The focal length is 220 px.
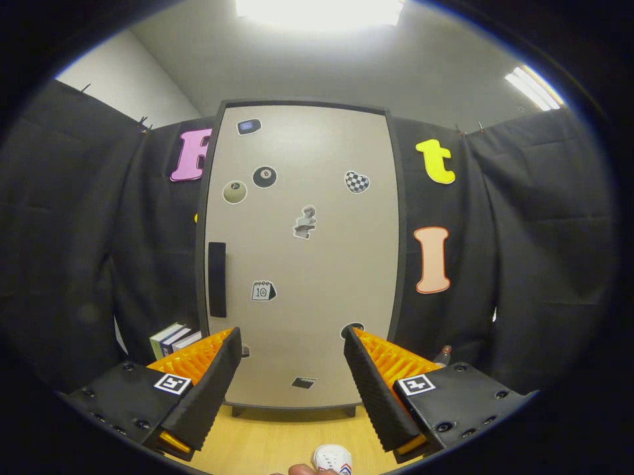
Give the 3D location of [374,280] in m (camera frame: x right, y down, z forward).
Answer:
(0.105, 0.089, 0.378)

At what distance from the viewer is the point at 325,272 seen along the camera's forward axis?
370 millimetres

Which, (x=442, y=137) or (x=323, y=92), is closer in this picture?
(x=442, y=137)

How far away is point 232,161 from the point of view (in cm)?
36.2

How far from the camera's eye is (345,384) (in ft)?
1.22

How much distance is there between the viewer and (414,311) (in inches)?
30.70

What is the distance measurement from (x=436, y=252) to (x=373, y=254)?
576 millimetres

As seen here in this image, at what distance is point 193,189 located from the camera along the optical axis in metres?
0.78

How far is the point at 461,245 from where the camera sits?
0.80 metres

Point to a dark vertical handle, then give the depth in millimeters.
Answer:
(216,278), 343 millimeters

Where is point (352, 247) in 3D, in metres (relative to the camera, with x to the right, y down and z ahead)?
(0.062, 0.019, 0.376)

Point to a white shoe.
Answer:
(331, 458)

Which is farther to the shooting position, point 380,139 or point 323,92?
point 323,92

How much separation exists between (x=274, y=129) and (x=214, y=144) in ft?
0.41

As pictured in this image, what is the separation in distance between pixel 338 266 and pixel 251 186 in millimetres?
223

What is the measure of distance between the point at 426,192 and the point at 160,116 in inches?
80.09

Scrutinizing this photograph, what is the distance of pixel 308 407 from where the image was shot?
0.37m

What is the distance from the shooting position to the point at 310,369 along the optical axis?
365mm

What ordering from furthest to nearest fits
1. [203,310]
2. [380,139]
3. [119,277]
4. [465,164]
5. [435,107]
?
1. [435,107]
2. [465,164]
3. [119,277]
4. [380,139]
5. [203,310]

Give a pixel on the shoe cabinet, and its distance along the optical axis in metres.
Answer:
[300, 263], 0.367 metres
